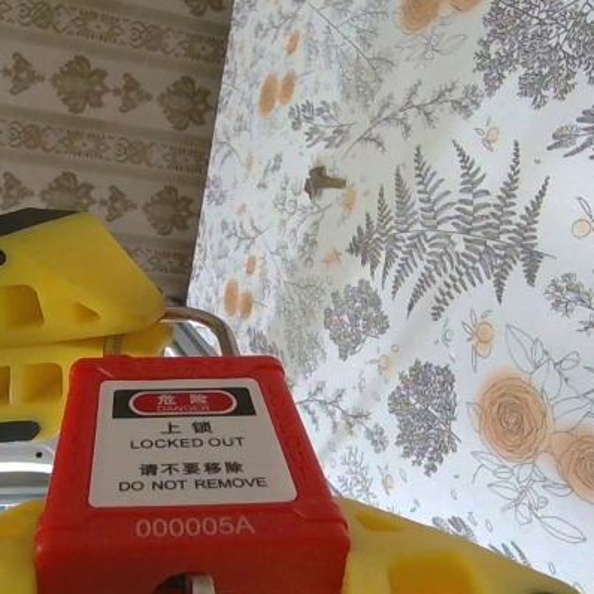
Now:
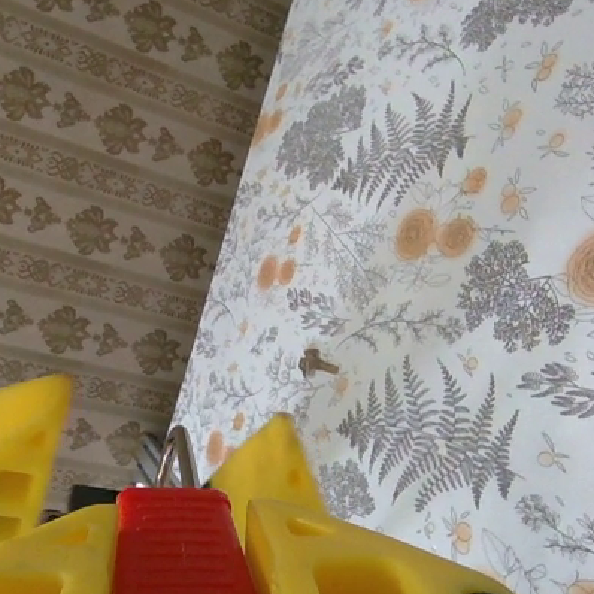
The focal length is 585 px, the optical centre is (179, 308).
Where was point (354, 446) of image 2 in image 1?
[365, 264]
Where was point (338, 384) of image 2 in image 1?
[345, 199]
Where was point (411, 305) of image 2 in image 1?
[421, 85]
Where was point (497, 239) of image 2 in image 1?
out of view
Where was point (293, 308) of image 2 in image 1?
[296, 127]
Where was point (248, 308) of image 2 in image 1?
[252, 141]
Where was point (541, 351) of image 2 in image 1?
[577, 96]
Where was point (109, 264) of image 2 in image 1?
[105, 121]
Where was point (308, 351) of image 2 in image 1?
[313, 171]
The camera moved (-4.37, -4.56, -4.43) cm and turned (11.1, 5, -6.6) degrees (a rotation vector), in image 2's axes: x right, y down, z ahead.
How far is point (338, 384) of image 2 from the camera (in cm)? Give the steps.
In image 1: (345, 199)
Lens distortion: small
Corrected for the turn = (345, 199) rotated by (-11.1, -5, 6.6) degrees = (294, 331)
Parallax in y = 331 - 384 = -53 px
Pixels from centre = 331 - 308 = 23 px
Depth = (focal length * move down - pixels from centre * move ahead) / parallax = (585 * (-4.56) - 23 * (-4.43)) / (-53) = (-2667.6 - (-101.89)) / (-53) = -2565.71 / (-53) = 48.4 cm
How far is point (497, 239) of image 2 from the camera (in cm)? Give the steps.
In image 1: out of view, so can't triangulate
Depth by eye ≈ 36.4 cm
